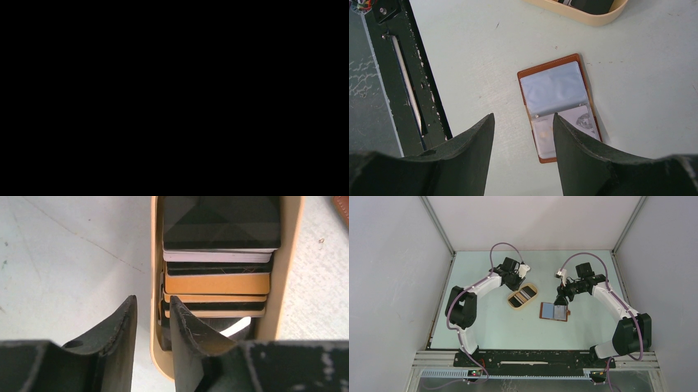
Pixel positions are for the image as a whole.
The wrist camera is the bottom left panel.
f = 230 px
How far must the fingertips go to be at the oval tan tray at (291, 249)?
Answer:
0.103 m
